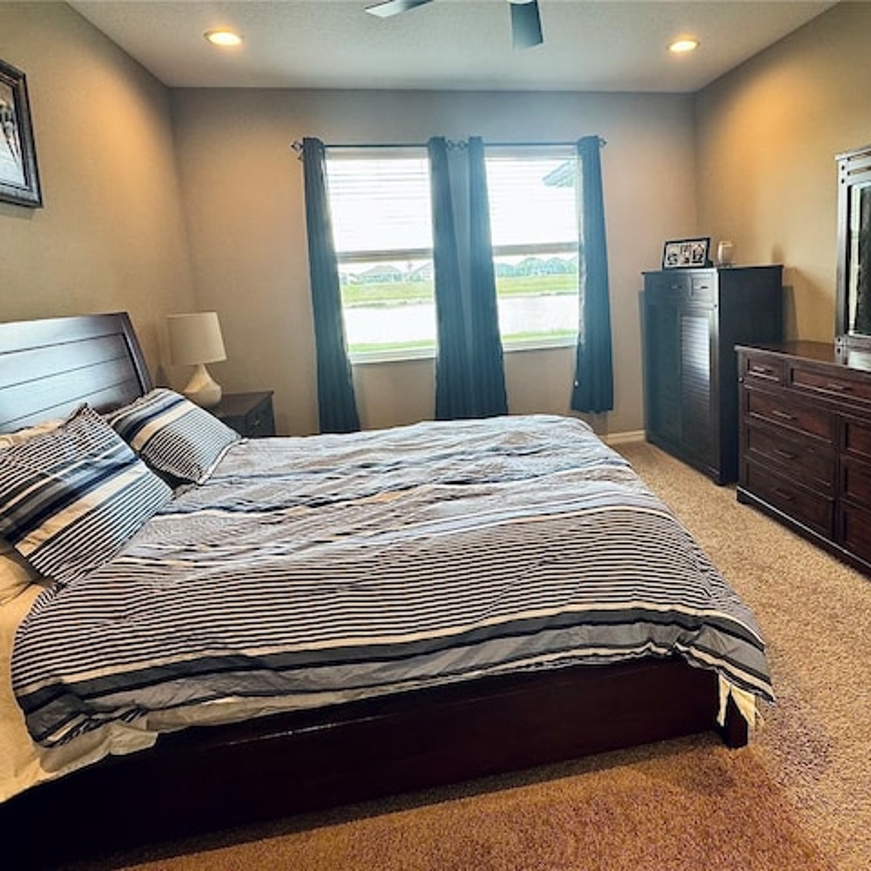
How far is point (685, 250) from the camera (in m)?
4.777
